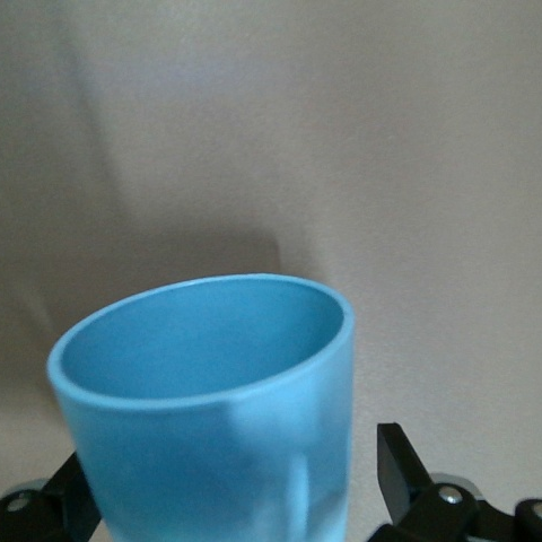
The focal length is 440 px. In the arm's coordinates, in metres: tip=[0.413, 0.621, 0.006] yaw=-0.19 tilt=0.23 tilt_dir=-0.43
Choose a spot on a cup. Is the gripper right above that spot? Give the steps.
Cup: pixel (209, 418)
Spot straight below the gripper: (249, 431)
Error right in the image ≈ -0.018 m
Error up in the image ≈ 0.041 m
Image right, in the arm's axes = (cos(yaw), sin(yaw)) = (cos(-0.19), sin(-0.19)) = (0.982, -0.189)
Image up, in the arm's axes = (-sin(yaw), cos(yaw)) = (0.189, 0.982)
Move = error right × image right + error up × image up = -0.018 × (0.982, -0.189) + 0.041 × (0.189, 0.982) = (-0.010, 0.044) m
New position = tip + move = (0.413, 0.621) + (-0.010, 0.044) = (0.403, 0.665) m
Length of the move = √((-0.010)² + 0.044²) = 0.045 m
Lined up (within 0.02 m)? 0.045 ≥ 0.02, so no
